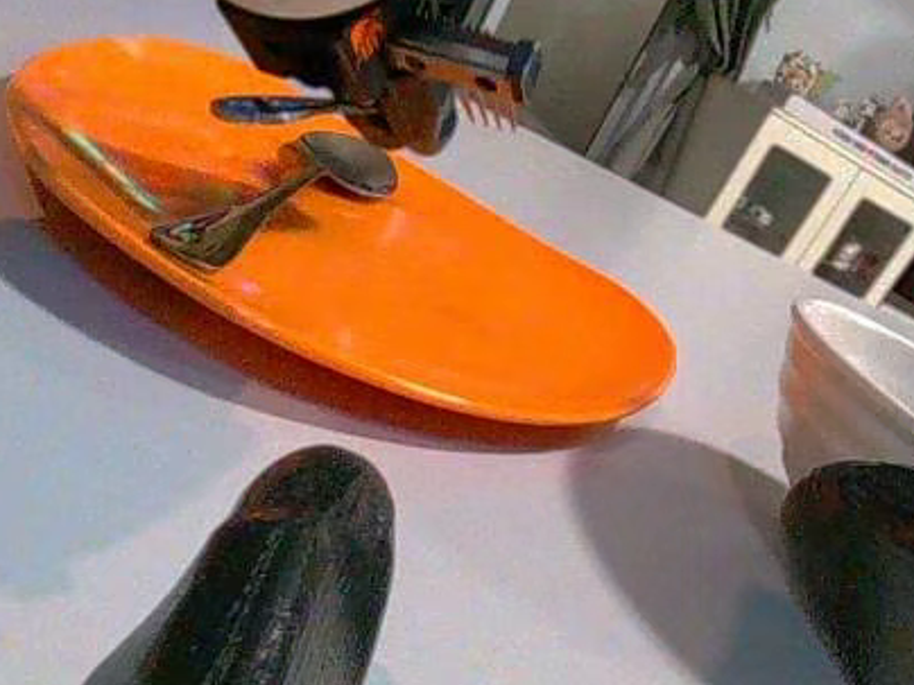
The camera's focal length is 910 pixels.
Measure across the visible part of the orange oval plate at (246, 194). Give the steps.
Actual size ≈ 19.7 cm
Edge pixels: (30, 63), (614, 417)
Size in the image = √((614 - 30)² + (417 - 63)²) = 683 px
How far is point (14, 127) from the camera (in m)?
0.222
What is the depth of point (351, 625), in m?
0.084
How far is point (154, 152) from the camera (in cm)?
27.8
